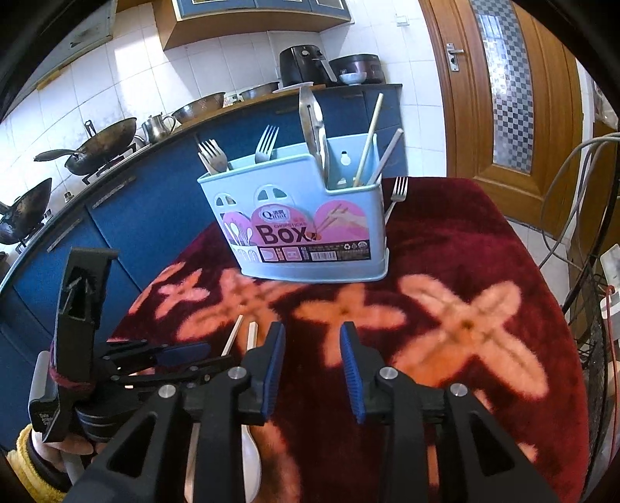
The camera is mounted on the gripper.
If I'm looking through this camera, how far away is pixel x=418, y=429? Estimated at 5.0 cm.
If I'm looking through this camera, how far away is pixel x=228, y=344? Estimated at 21.4 cm.
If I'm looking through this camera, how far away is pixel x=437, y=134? Estimated at 114.8 cm.
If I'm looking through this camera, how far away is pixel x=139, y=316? Estimated at 27.6 cm.
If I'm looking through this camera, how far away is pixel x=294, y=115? Estimated at 76.0 cm.
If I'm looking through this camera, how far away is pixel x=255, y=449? Estimated at 12.7 cm.
